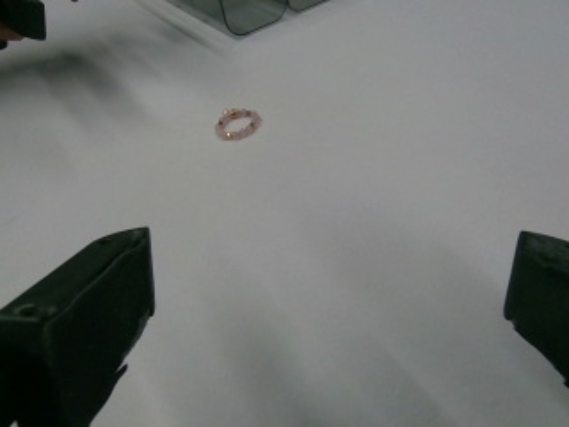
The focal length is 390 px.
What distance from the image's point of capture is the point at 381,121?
219 millimetres

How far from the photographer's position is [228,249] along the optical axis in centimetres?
17.8

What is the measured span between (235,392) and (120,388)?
4.5cm

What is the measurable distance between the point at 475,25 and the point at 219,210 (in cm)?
22.8

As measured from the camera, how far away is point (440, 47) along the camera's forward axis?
10.26 inches

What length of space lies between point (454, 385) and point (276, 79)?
21.4 centimetres

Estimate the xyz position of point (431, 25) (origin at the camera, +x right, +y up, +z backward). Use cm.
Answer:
(10.8, 13.8, -28.1)

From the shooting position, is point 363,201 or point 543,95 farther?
point 543,95

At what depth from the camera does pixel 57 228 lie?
20.5cm

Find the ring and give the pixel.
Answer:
(237,125)

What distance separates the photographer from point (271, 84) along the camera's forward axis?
0.865 ft

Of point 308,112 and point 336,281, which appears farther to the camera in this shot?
point 308,112

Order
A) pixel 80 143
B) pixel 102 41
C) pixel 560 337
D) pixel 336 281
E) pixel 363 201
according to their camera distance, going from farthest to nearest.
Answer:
pixel 102 41, pixel 80 143, pixel 363 201, pixel 336 281, pixel 560 337

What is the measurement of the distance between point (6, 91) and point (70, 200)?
176mm

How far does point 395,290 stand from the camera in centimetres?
15.2

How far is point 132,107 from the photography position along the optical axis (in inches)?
10.74

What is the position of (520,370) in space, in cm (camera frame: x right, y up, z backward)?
(7.8, -5.2, -12.6)

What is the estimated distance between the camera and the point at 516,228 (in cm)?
16.1
